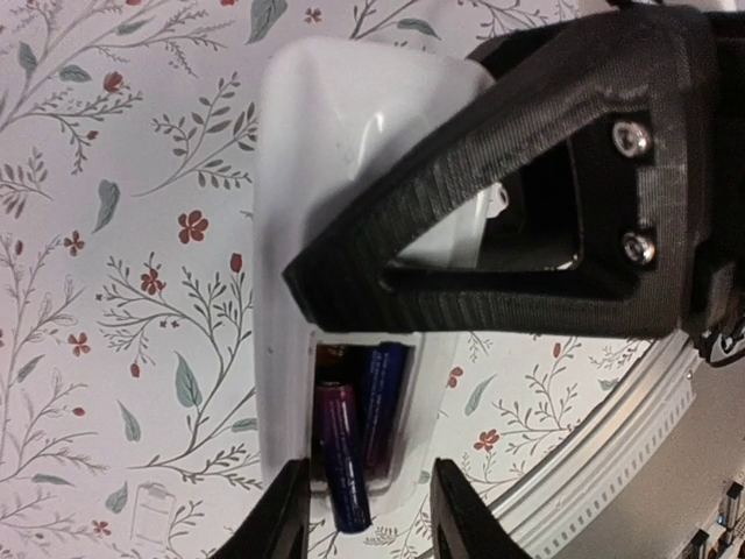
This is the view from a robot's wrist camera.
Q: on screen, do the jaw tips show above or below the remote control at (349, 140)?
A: below
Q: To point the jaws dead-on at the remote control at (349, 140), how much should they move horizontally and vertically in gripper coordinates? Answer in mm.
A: left by 4, up by 80
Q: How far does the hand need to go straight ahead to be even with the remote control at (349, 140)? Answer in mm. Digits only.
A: 6
